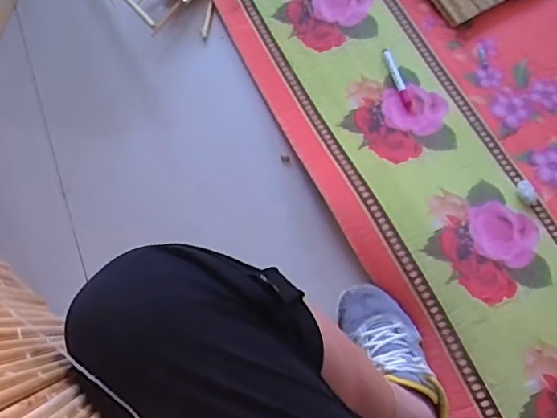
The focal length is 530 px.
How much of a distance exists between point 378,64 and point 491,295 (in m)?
0.390

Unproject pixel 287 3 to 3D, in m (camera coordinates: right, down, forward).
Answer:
(0.015, -0.342, 0.883)

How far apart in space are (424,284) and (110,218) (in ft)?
1.487

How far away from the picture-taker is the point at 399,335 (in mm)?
652

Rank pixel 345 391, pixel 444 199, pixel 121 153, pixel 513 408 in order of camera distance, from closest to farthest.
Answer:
pixel 345 391
pixel 513 408
pixel 444 199
pixel 121 153

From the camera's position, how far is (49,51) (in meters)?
0.876

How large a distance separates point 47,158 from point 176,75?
0.238 meters

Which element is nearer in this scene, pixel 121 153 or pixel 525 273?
pixel 525 273

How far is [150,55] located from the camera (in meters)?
0.865

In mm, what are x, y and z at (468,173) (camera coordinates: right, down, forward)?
(271, -51, 759)

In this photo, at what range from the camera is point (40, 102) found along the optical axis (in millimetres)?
839

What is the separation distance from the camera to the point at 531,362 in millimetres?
661

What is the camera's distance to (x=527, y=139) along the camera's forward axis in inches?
30.28

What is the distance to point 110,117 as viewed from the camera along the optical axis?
83.1 centimetres

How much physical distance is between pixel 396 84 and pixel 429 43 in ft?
0.336

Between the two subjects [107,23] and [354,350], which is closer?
[354,350]

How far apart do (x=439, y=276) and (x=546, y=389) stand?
0.182 metres

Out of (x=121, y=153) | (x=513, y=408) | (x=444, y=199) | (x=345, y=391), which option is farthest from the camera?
(x=121, y=153)

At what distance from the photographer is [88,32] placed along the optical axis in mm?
883

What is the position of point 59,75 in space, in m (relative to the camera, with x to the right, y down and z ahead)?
(-0.354, -0.215, 0.856)

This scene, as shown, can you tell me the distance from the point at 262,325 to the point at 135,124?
558 millimetres

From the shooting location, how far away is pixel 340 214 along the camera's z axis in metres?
0.734

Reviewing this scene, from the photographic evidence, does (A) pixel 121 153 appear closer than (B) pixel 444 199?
No
